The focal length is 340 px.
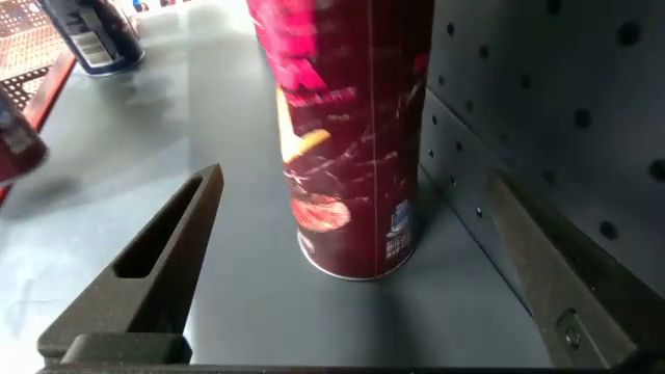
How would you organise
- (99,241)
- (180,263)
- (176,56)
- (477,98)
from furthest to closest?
(176,56), (99,241), (477,98), (180,263)

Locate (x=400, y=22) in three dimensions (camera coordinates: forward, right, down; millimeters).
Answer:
(96, 19, -47)

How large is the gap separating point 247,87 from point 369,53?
267mm

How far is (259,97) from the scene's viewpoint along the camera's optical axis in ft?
1.073

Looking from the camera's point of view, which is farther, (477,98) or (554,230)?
(477,98)

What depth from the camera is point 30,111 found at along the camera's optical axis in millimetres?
356

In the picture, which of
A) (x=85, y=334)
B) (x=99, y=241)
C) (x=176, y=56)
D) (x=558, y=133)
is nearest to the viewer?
(x=85, y=334)

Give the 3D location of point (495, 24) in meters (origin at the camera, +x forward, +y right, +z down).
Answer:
(0.136, 0.066, -0.065)

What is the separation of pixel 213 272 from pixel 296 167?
0.109 m

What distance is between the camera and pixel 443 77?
0.183 m

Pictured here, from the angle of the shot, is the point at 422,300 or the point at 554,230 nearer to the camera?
the point at 554,230

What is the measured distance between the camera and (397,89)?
0.362 ft

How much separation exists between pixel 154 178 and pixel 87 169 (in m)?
0.063

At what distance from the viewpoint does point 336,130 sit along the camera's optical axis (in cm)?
11.7

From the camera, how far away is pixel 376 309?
0.181m

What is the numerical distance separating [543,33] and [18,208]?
344 mm

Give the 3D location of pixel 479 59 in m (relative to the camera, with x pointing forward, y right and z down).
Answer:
(0.150, 0.066, -0.056)

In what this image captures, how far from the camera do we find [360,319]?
17.9 cm

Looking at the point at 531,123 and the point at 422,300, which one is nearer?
the point at 531,123

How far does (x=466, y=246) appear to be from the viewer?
196mm

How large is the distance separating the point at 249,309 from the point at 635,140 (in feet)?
0.595

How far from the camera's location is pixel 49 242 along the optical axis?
22.9 centimetres

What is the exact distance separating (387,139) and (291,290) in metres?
0.114
